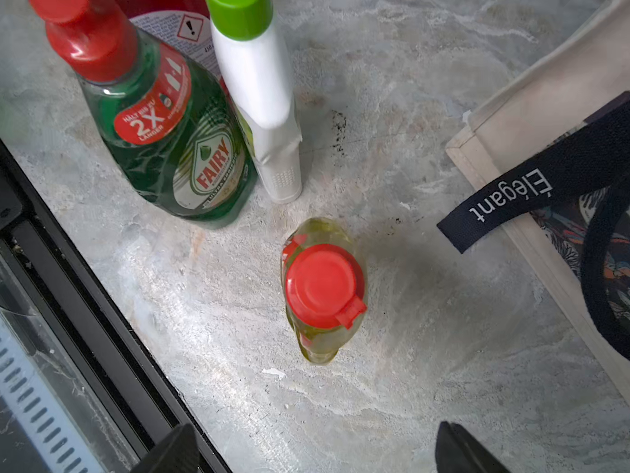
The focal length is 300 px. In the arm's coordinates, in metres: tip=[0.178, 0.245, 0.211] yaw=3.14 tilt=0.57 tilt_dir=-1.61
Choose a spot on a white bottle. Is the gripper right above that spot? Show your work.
White bottle: pixel (250, 44)
Spot straight below the gripper: (307, 348)
Error right in the image ≈ -0.031 m
Error up in the image ≈ 0.158 m
Image right, in the arm's axes = (cos(yaw), sin(yaw)) = (cos(3.14), sin(3.14)) = (-1.000, 0.002)
Image up, in the arm's axes = (-sin(yaw), cos(yaw)) = (-0.002, -1.000)
Move = error right * image right + error up * image up = -0.031 * (-1.000, 0.002) + 0.158 * (-0.002, -1.000) = (0.031, -0.158) m
Target = tip + move = (0.178, 0.245) + (0.031, -0.158) = (0.209, 0.087) m
Length of the move = sqrt(0.031^2 + (-0.158)^2) = 0.161 m
Lined up (within 0.02 m)? 0.161 >= 0.02, so no
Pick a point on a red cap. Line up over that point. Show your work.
Red cap: pixel (89, 31)
Spot straight below the gripper: (307, 348)
Error right in the image ≈ -0.084 m
Error up in the image ≈ 0.134 m
Image right, in the arm's axes = (cos(yaw), sin(yaw)) = (cos(3.14), sin(3.14)) = (-1.000, 0.002)
Image up, in the arm's axes = (-sin(yaw), cos(yaw)) = (-0.002, -1.000)
Move = error right * image right + error up * image up = -0.084 * (-1.000, 0.002) + 0.134 * (-0.002, -1.000) = (0.084, -0.134) m
Target = tip + move = (0.178, 0.245) + (0.084, -0.134) = (0.262, 0.111) m
Length of the move = sqrt(0.084^2 + (-0.134)^2) = 0.158 m
Lined up already (within 0.02 m)? 0.158 >= 0.02, so no
